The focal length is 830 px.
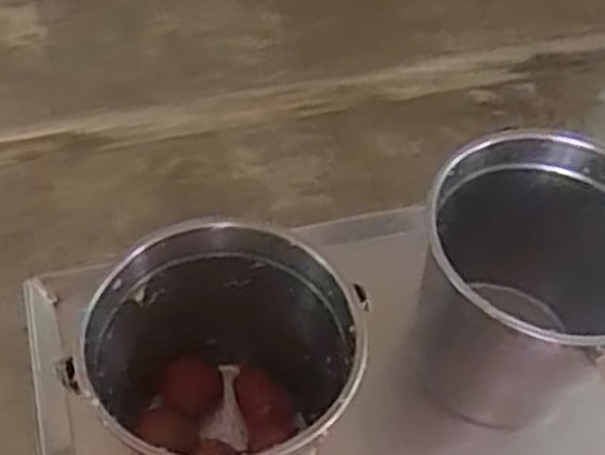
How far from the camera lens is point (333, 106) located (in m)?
1.767

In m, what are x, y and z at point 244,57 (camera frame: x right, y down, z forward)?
(-0.129, -0.371, 1.830)

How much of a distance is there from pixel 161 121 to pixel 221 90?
15.1 centimetres

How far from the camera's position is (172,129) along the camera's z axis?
66.88 inches

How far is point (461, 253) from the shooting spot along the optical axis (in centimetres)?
50.8

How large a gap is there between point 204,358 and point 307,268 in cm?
11.6

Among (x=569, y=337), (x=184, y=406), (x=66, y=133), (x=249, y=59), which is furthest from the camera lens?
(x=249, y=59)

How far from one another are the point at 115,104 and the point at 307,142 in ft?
1.347

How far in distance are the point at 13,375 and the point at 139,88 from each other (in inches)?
27.90

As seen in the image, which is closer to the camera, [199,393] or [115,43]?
[199,393]

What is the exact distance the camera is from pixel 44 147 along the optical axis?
5.387 feet

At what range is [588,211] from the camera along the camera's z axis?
1.645 ft

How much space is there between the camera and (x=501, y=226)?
50.5cm

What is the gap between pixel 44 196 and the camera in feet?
5.098

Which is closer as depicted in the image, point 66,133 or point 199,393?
point 199,393

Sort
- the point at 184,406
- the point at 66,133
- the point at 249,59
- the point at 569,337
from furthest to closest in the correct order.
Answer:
the point at 249,59 → the point at 66,133 → the point at 184,406 → the point at 569,337

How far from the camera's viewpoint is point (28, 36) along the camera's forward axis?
5.883 feet

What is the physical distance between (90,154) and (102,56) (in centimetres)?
26.4

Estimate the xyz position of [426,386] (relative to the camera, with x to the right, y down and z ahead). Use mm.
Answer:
(76, 98, 514)

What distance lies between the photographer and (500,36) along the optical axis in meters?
1.946

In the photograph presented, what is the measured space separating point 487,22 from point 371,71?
33.3 centimetres

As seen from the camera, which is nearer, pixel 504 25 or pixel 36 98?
pixel 36 98

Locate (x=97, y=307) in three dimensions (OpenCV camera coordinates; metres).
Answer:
(-0.099, 0.039, 0.393)
